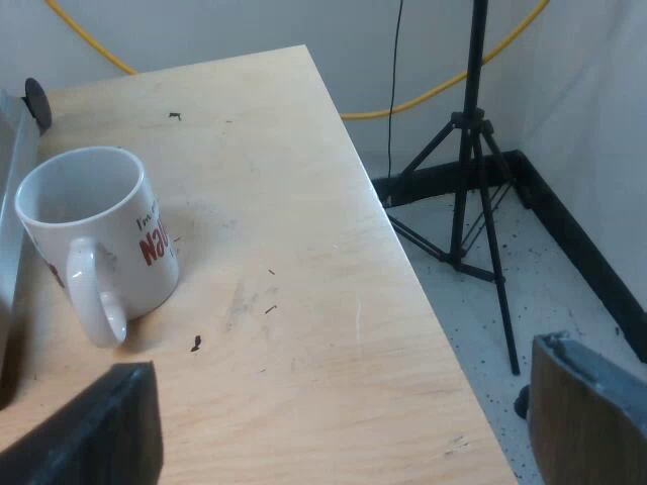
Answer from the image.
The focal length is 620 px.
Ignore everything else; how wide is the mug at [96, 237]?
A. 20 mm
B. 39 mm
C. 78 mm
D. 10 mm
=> C
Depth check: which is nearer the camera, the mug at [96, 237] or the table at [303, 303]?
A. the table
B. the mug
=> B
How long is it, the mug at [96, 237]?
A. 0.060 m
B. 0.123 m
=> B
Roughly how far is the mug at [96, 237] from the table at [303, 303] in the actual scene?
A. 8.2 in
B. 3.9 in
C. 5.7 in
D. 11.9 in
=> C
